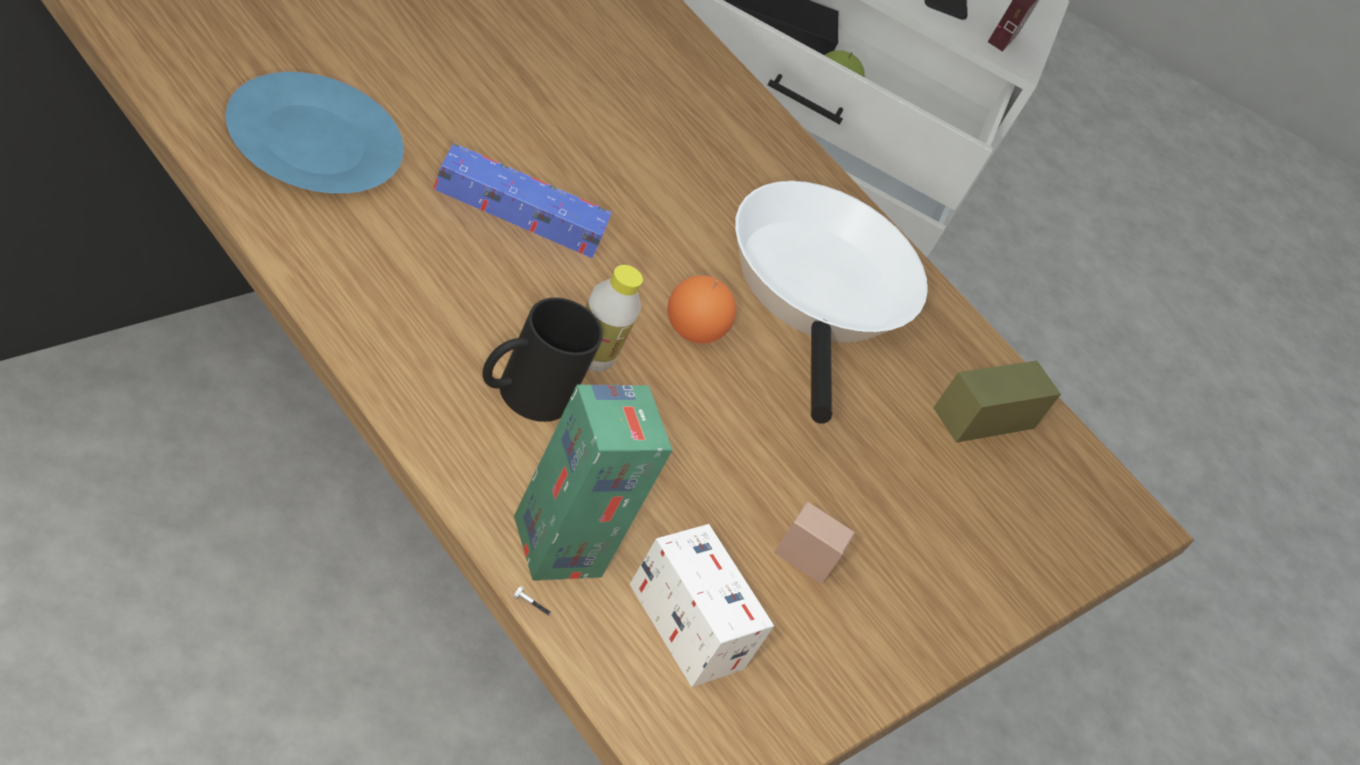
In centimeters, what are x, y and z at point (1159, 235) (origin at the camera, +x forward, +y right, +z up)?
(409.0, 110.3, 33.9)

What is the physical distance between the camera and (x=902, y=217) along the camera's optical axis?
2.79 m

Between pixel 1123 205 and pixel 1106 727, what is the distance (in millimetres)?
1526

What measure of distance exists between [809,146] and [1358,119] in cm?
283.9

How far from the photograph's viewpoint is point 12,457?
258.1cm

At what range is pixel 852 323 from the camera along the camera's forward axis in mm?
2032

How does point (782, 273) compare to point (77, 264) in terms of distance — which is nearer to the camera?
point (782, 273)

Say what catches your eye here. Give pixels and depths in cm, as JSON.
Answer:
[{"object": "pan", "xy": [827, 270], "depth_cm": 208.1}, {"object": "block", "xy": [814, 543], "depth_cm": 172.4}]

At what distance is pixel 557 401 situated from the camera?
5.720ft

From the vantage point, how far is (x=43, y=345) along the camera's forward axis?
2.72 m

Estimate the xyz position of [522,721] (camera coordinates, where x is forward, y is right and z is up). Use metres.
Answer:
(2.594, -0.230, -0.496)

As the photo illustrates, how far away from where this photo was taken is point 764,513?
1.79m

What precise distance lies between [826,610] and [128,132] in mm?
1318

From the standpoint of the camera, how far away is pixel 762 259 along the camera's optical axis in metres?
2.05

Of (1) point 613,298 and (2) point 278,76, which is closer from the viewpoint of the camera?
(1) point 613,298

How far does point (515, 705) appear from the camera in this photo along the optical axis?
260.9 cm

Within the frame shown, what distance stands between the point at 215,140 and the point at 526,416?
454 millimetres

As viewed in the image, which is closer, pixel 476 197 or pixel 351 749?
pixel 476 197
